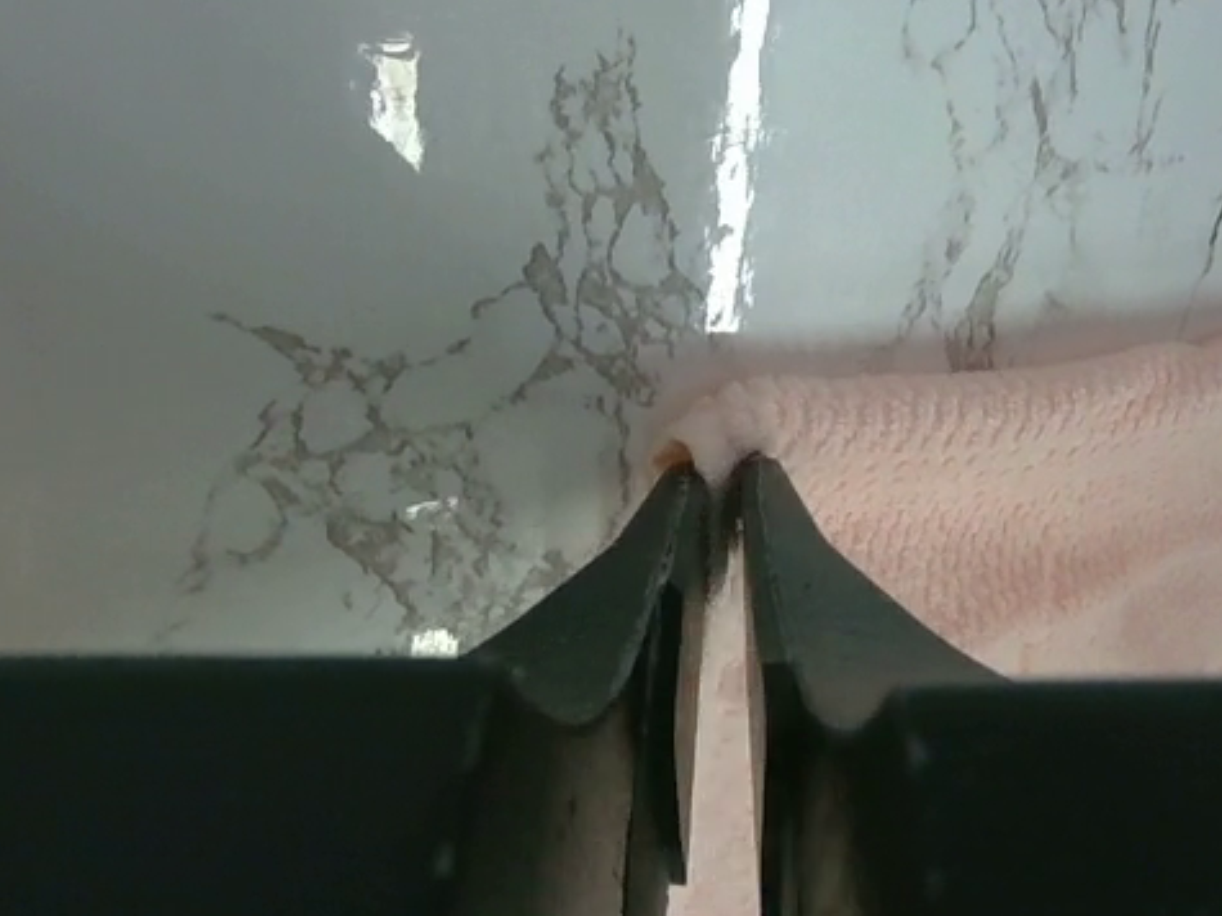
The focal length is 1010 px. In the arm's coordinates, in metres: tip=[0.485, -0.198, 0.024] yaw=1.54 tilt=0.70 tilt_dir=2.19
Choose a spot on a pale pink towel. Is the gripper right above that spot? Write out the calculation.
Pale pink towel: at (1122, 513)
Going straight down, the gripper lands at: (700, 462)
Error right in the image ≈ 0.113 m
Error up in the image ≈ -0.056 m
Image right, in the arm's axes = (cos(yaw), sin(yaw)) = (cos(1.54), sin(1.54)) = (0.031, 1.000)
Image up, in the arm's axes = (-sin(yaw), cos(yaw)) = (-1.000, 0.031)
Move = error right × image right + error up × image up = 0.113 × (0.031, 1.000) + (-0.056) × (-1.000, 0.031) = (0.060, 0.111) m
Goal = tip + move = (0.485, -0.198) + (0.060, 0.111) = (0.545, -0.087) m
Length of the move = √(0.060² + 0.111²) = 0.126 m
Lined up (within 0.02 m)? 0.126 ≥ 0.02, so no
